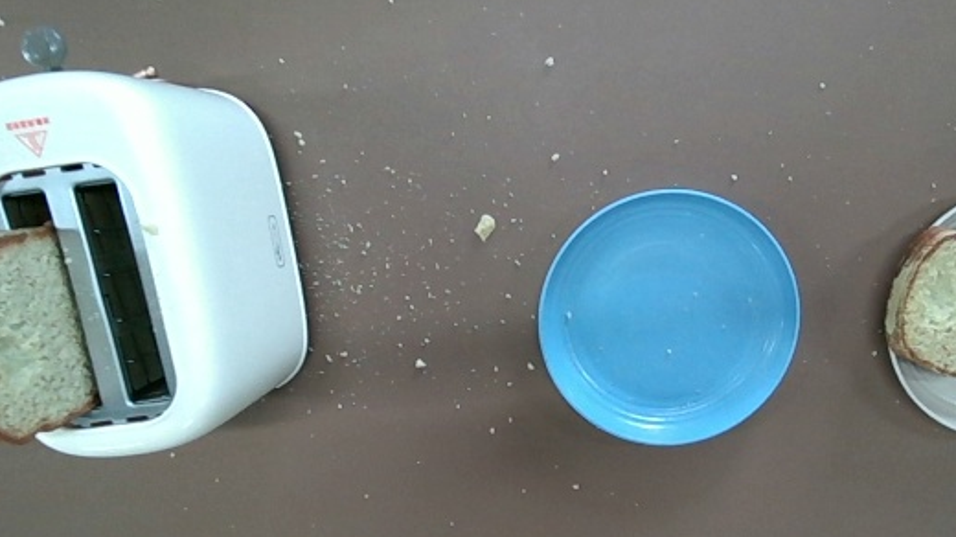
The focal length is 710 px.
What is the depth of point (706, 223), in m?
0.534
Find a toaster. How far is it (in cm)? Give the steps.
Pixel: (151, 177)
Edges: (91, 71), (169, 448)
Size in pixels = sqrt((169 - 91)^2 + (448 - 71)^2) = 385 px
Actual size ≈ 21.5 cm
Depth = focal length * actual size / size in pixels = 710 * 21.5 / 385 = 39.6 cm
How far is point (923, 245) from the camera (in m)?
0.508
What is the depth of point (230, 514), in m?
0.601
